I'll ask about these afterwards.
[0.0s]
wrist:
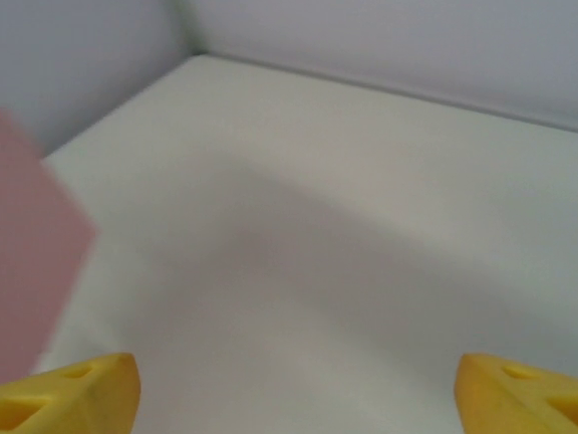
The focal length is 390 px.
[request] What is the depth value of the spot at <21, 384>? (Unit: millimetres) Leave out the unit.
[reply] 75
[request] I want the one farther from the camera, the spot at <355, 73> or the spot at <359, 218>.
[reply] spot at <355, 73>
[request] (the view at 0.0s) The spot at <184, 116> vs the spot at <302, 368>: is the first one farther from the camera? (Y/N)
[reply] Y.
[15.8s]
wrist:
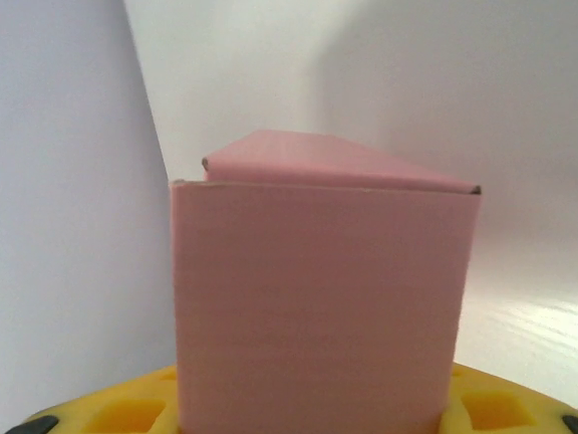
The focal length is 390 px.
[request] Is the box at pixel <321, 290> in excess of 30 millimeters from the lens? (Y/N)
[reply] Y.
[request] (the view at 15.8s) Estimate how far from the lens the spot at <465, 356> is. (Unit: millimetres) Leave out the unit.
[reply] 176
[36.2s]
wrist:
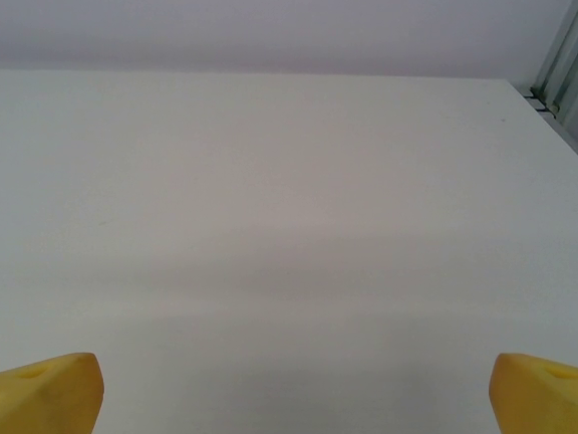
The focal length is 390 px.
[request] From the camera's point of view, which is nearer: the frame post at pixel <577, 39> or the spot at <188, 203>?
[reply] spot at <188, 203>
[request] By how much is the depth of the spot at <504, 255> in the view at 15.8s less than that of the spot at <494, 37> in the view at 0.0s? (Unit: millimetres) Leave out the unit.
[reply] 335
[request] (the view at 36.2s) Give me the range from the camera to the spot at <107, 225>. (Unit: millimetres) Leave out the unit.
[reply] 258
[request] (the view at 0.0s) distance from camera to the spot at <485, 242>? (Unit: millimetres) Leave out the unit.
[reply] 373
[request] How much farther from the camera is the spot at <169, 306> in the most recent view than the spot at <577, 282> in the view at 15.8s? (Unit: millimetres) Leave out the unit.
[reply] 91
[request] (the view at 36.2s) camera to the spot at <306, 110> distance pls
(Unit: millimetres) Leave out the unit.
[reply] 378
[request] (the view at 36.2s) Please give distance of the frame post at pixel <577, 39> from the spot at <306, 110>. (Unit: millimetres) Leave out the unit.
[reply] 310
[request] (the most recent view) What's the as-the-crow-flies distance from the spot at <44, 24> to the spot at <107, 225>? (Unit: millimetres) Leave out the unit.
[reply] 314
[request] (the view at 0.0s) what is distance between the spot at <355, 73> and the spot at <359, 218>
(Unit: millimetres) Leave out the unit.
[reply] 327
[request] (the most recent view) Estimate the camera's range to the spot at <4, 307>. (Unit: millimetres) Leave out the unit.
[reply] 211
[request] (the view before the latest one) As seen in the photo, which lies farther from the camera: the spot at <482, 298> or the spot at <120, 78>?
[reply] spot at <120, 78>
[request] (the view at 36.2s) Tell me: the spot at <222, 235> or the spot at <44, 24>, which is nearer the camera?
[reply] spot at <222, 235>
